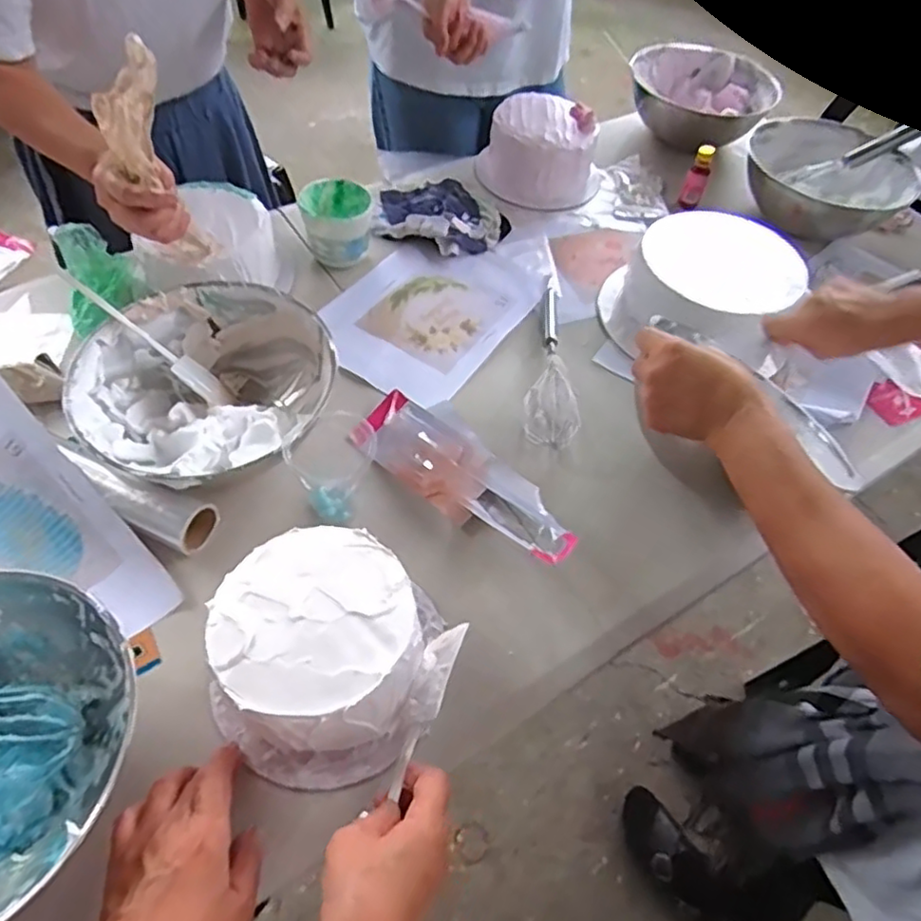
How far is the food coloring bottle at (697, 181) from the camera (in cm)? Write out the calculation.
Edge pixels: (709, 144), (685, 209)
True size ≈ 10.6 cm
Size in the image = √((709 - 685)² + (209 - 144)²) = 69 px
Focal length ≈ 640 px
Distance = focal length · true size / size in the image = 640 · 10.6 / 69 = 98.3 cm
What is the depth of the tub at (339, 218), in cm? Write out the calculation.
Edge pixels: (335, 178), (335, 269)
True size ≈ 12.0 cm
Size in the image = 269 - 178 = 91 px
Distance = focal length · true size / size in the image = 640 · 12.0 / 91 = 84.4 cm
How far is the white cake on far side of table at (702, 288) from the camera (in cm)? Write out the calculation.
Edge pixels: (598, 292), (807, 291)
True size ≈ 26.5 cm
Size in the image = √((807 - 598)² + (292 - 291)²) = 209 px
Distance = focal length · true size / size in the image = 640 · 26.5 / 209 = 81.1 cm
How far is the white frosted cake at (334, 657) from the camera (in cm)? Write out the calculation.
Edge pixels: (318, 525), (318, 790)
True size ≈ 21.1 cm
Size in the image = 790 - 525 = 265 px
Distance = focal length · true size / size in the image = 640 · 21.1 / 265 = 51.0 cm
